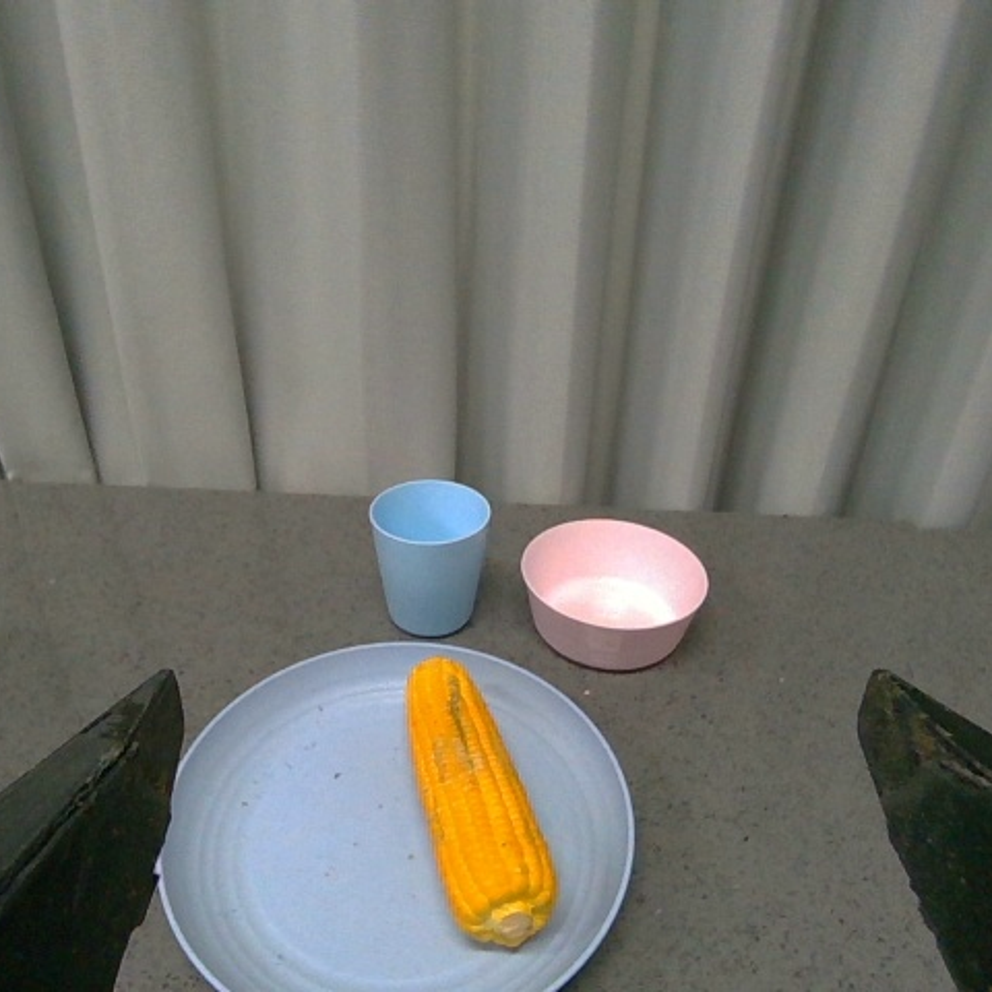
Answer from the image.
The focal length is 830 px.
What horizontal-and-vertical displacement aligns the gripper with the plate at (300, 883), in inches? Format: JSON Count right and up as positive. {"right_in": -2.9, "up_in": -11.0}
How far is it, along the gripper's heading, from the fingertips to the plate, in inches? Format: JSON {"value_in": 6.7}
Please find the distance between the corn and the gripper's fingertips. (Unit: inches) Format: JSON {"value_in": 10.9}
